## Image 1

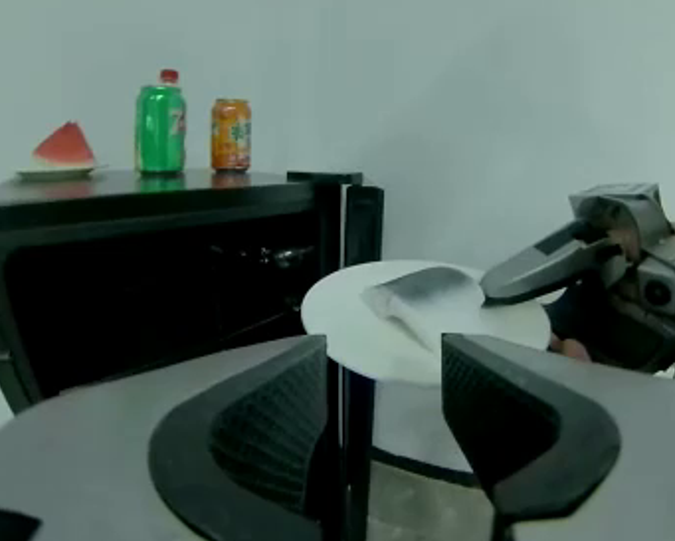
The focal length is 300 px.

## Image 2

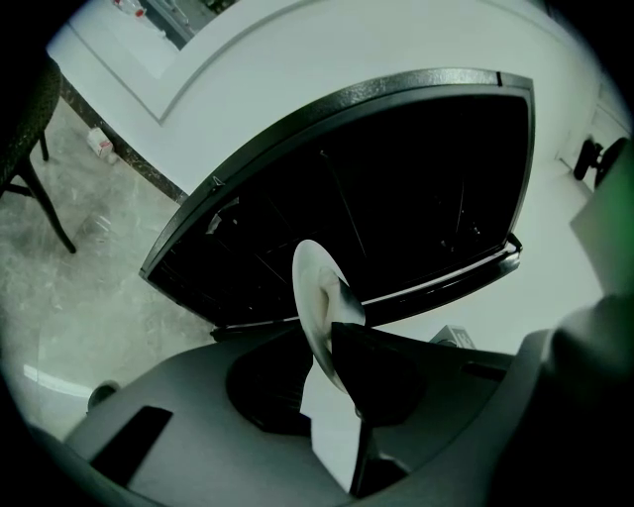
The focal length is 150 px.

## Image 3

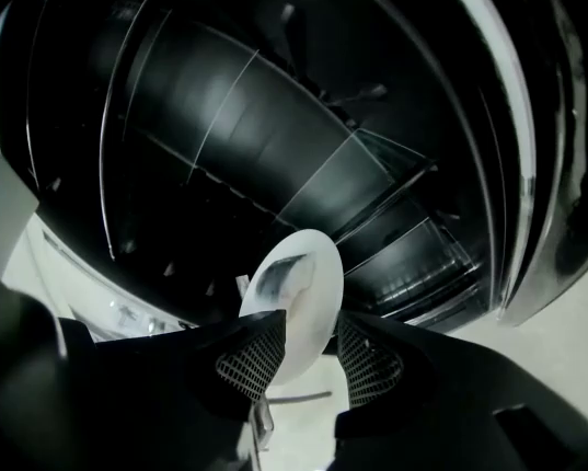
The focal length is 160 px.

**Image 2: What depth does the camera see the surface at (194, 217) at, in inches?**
7.1 inches

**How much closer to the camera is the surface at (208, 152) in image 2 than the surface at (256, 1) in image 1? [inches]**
6.8 inches

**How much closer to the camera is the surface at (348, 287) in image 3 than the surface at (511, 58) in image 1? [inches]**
2.6 inches

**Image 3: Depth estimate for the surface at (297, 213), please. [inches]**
16.5 inches

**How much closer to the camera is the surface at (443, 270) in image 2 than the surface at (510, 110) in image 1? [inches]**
8.9 inches

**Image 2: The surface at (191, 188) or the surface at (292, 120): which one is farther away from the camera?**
the surface at (191, 188)

